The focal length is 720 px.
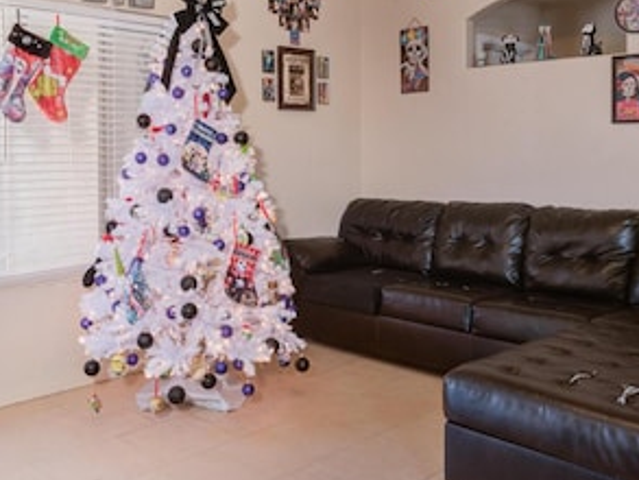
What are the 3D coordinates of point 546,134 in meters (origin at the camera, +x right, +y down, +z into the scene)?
(1.44, -0.69, 4.64)

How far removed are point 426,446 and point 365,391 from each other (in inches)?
29.4

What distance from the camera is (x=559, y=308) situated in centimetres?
387

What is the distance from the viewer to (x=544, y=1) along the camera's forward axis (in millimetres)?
5337

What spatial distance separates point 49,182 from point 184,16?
117 cm

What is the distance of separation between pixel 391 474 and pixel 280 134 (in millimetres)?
2666

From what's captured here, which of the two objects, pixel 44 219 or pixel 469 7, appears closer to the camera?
pixel 44 219

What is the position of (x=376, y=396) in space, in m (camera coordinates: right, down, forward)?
(0.29, 0.81, 3.97)

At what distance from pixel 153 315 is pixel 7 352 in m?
0.83

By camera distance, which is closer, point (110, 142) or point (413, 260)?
point (110, 142)

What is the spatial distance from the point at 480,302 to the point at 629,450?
1.78 m

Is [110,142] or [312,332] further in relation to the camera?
[312,332]

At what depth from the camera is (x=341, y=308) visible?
4.68 metres

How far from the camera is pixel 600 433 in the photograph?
7.68 feet

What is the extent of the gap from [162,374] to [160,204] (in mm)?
858

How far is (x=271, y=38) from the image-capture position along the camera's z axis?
4.88m

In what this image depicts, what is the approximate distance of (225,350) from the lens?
368cm

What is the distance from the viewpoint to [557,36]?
5.45 meters

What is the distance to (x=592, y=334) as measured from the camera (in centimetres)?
326

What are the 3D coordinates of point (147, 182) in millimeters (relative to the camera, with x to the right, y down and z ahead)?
(-878, -298, 3586)

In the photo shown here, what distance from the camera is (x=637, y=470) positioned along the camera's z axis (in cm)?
227
